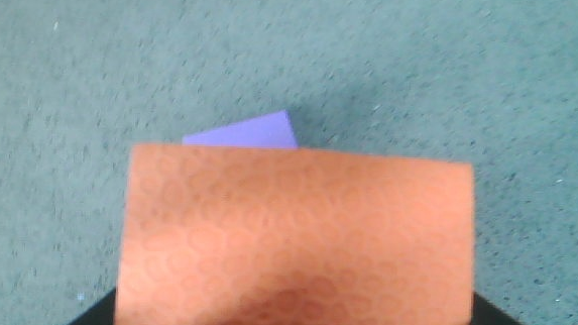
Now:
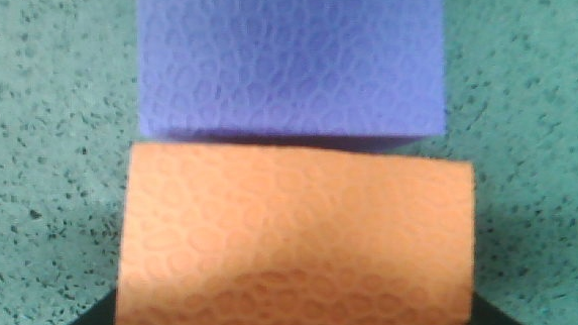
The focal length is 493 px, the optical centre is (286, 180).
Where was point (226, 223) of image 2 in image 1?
moved
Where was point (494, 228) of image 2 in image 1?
hidden
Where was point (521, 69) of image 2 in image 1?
hidden
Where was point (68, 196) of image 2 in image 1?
hidden
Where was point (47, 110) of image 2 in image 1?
hidden
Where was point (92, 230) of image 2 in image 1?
hidden
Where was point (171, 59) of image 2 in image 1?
hidden
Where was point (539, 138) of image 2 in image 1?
hidden
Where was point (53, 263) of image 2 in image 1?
hidden
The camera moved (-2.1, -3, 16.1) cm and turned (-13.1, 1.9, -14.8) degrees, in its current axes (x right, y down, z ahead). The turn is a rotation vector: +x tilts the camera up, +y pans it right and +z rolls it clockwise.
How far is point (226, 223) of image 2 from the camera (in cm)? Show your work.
Match in image 1: it moved, so can't triangulate
Depth ≈ 8.4 cm
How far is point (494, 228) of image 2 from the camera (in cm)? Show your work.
Match in image 1: hidden, so can't triangulate
Depth ≈ 15.7 cm
